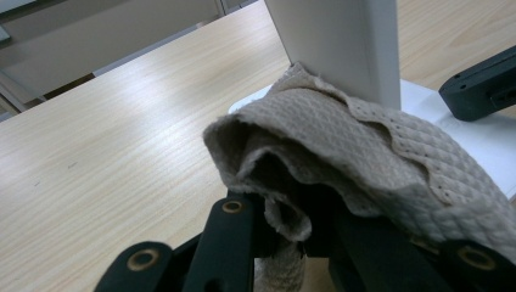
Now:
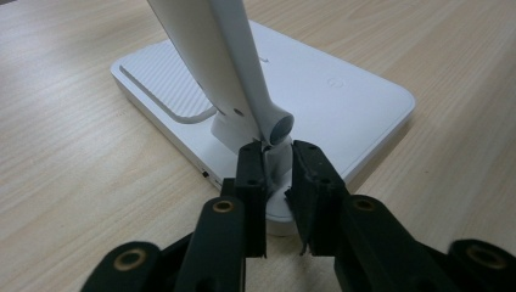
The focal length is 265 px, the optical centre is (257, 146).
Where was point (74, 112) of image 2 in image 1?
[194, 146]
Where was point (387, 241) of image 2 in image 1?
on the gripper
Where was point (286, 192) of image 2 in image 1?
hidden
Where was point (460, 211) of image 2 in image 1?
out of view
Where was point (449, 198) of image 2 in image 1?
out of view
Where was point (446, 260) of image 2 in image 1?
on the gripper
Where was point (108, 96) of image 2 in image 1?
hidden
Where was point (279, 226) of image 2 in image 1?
hidden
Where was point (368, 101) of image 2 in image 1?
[481, 142]
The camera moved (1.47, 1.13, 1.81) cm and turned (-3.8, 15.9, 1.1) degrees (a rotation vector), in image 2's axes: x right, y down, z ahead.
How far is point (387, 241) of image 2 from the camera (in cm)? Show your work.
Same point in image 1: it moves with the camera, so can't triangulate
Depth: about 5.6 cm
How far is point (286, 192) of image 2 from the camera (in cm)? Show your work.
Same point in image 1: hidden, so can't triangulate
Depth: about 10.0 cm
